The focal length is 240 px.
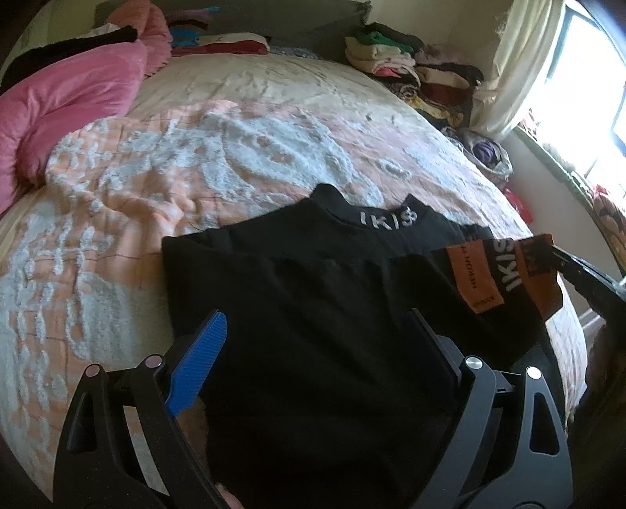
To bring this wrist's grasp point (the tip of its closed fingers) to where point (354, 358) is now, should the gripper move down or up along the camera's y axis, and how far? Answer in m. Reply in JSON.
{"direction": "down", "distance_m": 0.034}

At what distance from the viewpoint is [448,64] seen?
115.4 cm

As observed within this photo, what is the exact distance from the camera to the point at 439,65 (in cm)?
115.6

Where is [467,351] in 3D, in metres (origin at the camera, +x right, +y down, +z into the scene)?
(0.130, 0.084, 0.158)

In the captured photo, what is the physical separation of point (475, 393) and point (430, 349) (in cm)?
2.8

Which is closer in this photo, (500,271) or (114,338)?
(114,338)

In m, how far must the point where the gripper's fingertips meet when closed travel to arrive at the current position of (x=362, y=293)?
0.061

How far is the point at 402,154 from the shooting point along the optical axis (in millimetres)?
434

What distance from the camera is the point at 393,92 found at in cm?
121.4

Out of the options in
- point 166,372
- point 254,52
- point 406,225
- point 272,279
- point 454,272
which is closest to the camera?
point 166,372

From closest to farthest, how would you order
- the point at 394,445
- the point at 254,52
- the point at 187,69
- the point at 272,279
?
the point at 394,445, the point at 272,279, the point at 187,69, the point at 254,52

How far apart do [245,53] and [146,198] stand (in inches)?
54.45

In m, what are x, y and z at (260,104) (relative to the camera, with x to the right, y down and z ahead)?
(-0.110, -0.308, 0.437)

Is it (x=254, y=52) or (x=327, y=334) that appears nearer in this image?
(x=327, y=334)

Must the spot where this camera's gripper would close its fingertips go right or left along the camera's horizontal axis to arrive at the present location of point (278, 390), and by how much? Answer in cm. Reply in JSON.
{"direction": "left", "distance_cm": 1.9}

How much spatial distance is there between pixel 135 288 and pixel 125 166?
20.1 cm

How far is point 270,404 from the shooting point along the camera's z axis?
0.116 metres

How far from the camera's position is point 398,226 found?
250mm

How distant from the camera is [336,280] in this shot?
18.0 centimetres

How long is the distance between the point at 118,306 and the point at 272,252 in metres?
0.130

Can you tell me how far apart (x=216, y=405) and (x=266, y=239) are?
0.128 m

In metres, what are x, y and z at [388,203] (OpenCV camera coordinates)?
(0.100, -0.061, 0.301)

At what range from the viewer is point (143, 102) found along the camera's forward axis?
39.5 cm

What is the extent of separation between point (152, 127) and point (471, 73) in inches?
83.66

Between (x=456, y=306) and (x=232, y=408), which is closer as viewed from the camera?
(x=232, y=408)

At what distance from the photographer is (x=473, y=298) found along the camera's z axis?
0.173 m

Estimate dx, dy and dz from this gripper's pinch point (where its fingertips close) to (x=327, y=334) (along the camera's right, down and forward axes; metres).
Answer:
(0.010, 0.019, 0.016)
